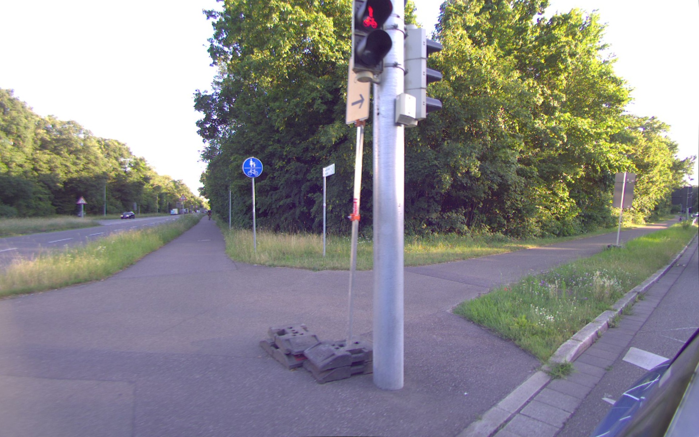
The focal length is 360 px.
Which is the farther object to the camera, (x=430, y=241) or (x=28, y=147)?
(x=28, y=147)

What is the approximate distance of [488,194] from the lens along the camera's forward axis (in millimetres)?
16601

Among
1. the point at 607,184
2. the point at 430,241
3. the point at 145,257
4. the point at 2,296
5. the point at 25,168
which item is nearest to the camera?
the point at 2,296

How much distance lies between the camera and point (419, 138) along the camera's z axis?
1504 cm

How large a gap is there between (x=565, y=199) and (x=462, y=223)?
9559 millimetres

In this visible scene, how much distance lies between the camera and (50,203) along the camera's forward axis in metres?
71.1

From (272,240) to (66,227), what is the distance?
81.6 feet

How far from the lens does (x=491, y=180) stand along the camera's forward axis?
16.5 m

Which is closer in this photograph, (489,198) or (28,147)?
(489,198)

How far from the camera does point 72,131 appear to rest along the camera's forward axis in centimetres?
7079

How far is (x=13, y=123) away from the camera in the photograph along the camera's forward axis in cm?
5631

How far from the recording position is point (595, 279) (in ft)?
21.4

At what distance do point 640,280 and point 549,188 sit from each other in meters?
13.2

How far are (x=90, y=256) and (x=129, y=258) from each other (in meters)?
1.56

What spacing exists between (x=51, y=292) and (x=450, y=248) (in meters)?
10.6

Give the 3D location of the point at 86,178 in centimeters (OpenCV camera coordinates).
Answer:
(-5037, -674, 7040)

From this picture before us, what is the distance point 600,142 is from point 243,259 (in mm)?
19553

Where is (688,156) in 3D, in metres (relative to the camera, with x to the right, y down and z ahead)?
(69.17, -11.19, 72.74)

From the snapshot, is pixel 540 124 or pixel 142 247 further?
pixel 540 124

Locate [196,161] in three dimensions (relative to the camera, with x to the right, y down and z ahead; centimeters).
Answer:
(-1362, -471, 3320)

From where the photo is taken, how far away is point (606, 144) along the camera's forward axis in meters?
19.1

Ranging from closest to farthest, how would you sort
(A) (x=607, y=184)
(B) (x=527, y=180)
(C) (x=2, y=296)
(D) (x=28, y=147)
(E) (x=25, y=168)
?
1. (C) (x=2, y=296)
2. (B) (x=527, y=180)
3. (A) (x=607, y=184)
4. (E) (x=25, y=168)
5. (D) (x=28, y=147)

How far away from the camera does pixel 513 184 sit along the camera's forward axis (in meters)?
17.1
